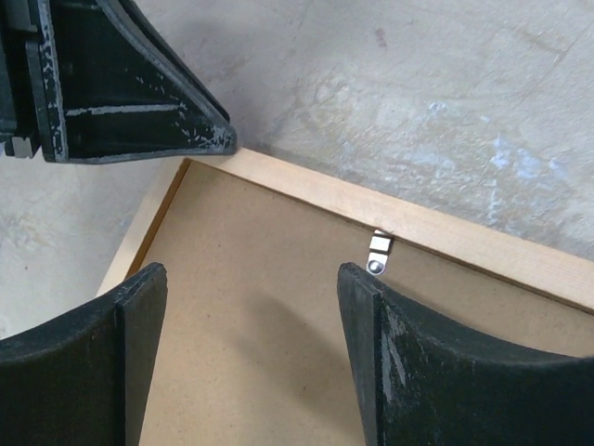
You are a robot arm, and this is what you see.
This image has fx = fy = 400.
1. I need to center on the metal clip. Shift left or right? Answer in a sentence.
In the photo, the metal clip is found to the right of the gripper.
